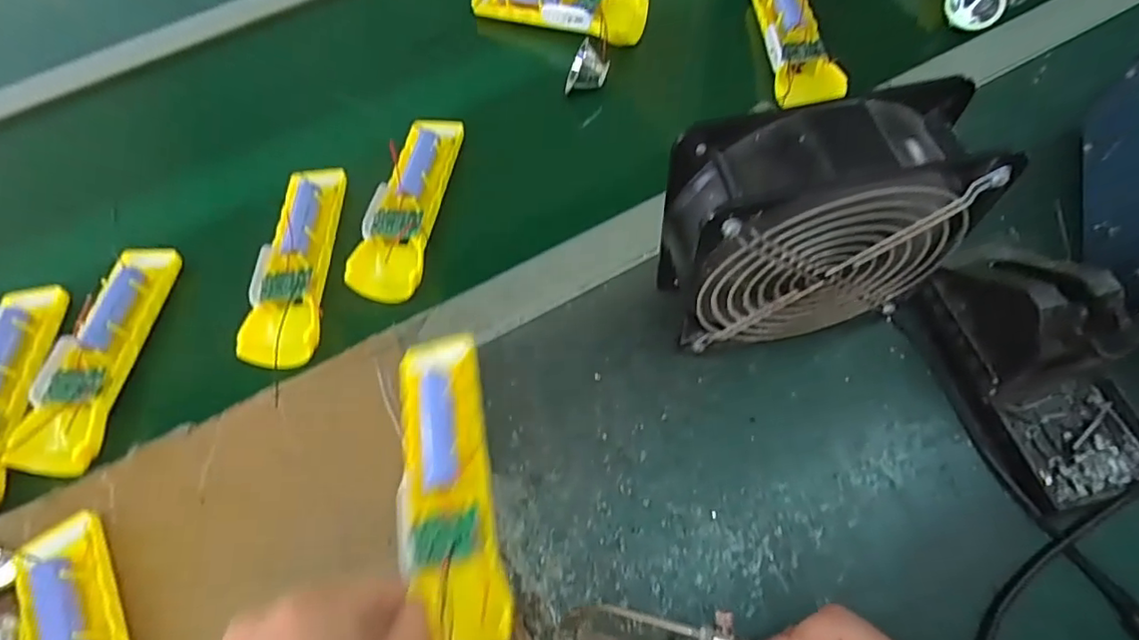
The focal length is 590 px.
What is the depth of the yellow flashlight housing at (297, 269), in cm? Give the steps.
Endpoints: (320, 169), (270, 369)
Actual size: about 14.7 cm
Apparent size = sqrt((320 - 270)^2 + (369 - 169)^2) = 206 px
Depth = focal length * actual size / apparent size = 590 * 14.7 / 206 = 42.1 cm
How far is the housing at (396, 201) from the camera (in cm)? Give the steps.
Endpoints: (429, 119), (375, 301)
Actual size: about 14.1 cm
Apparent size = sqrt((429 - 375)^2 + (301 - 119)^2) = 190 px
Depth = focal length * actual size / apparent size = 590 * 14.1 / 190 = 43.8 cm
